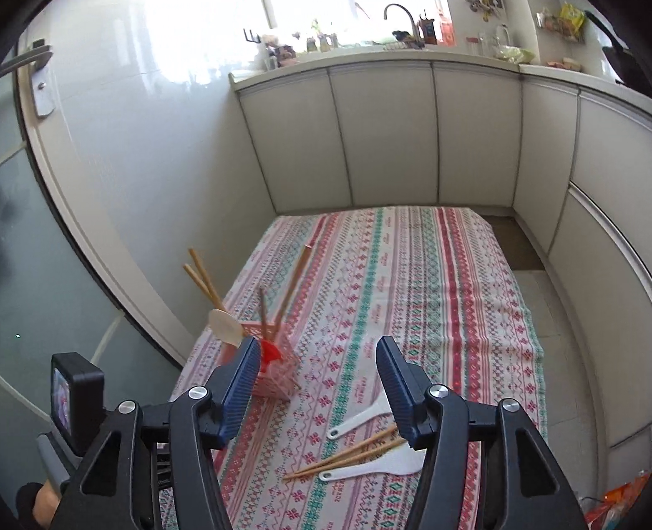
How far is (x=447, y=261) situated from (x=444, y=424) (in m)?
0.484

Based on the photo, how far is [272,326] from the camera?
0.317m

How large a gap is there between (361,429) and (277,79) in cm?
115.1

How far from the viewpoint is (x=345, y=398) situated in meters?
0.323

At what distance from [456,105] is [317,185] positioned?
72.5cm

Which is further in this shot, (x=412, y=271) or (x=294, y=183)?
(x=294, y=183)

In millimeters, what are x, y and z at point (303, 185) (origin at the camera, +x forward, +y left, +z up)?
(1167, 105, 378)

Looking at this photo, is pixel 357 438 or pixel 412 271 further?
pixel 412 271

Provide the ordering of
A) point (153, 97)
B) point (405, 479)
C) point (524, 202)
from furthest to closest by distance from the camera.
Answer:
point (524, 202) → point (153, 97) → point (405, 479)

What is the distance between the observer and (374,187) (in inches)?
43.64

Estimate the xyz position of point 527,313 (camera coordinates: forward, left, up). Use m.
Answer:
(0.350, -0.364, -0.082)

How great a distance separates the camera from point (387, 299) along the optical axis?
450mm

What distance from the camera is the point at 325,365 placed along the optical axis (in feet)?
1.211

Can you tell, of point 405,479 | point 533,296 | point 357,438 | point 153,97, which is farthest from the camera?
point 533,296

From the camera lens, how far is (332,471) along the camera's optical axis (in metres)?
0.244

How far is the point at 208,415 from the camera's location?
0.066m

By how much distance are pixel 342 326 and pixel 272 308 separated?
14.4 cm

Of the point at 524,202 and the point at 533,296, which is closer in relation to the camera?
the point at 533,296

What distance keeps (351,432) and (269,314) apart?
267 mm

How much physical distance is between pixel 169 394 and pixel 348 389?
43.5 centimetres

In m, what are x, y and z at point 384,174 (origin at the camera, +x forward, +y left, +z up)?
(1.055, -0.258, 0.399)

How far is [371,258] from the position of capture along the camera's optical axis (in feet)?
1.768

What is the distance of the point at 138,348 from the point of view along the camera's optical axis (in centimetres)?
39.8
